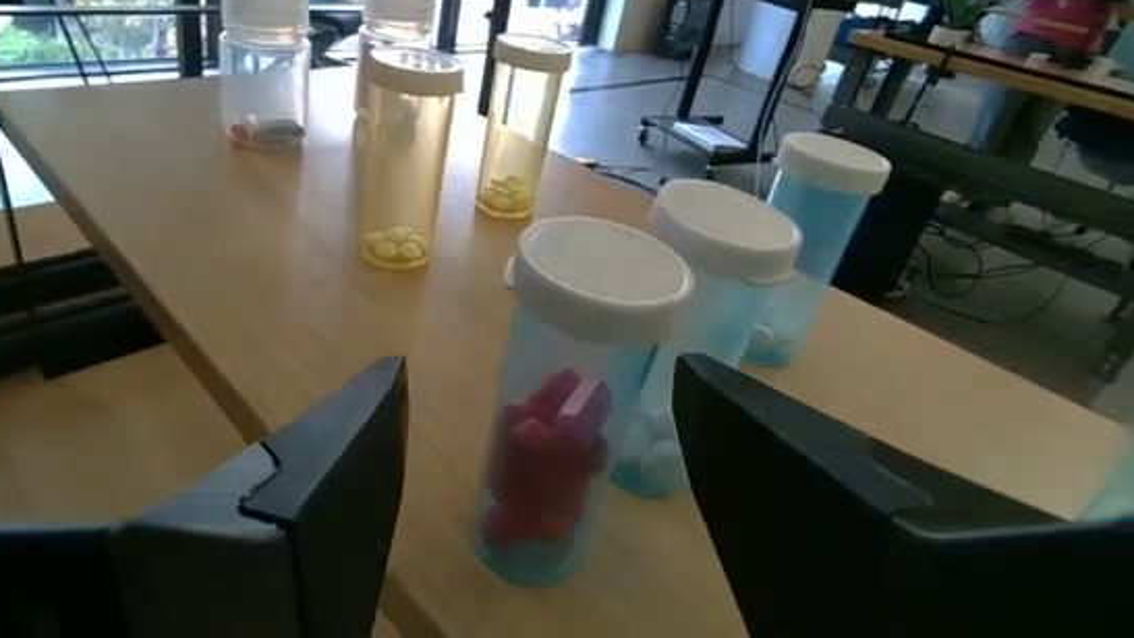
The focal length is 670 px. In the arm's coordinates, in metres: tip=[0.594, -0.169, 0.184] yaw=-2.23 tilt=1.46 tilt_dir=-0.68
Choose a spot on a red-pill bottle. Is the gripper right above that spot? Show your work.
Red-pill bottle: at (569, 400)
Where the gripper would land: (552, 378)
Offset right in the image ≈ 0.001 m
Offset up in the image ≈ -0.012 m
Image right, in the arm's axes = (cos(yaw), sin(yaw)) = (cos(-2.23), sin(-2.23)) = (-0.612, -0.790)
Image up, in the arm's axes = (-sin(yaw), cos(yaw)) = (0.790, -0.612)
Move = offset right × image right + offset up × image up = 0.001 × (-0.612, -0.790) + (-0.012) × (0.790, -0.612) = (-0.010, 0.007) m
Goal = tip + move = (0.594, -0.169) + (-0.010, 0.007) = (0.584, -0.162) m
Length of the move = √((-0.010)² + 0.007²) = 0.012 m
Lined up (within 0.02 m)? 0.012 < 0.02, so yes
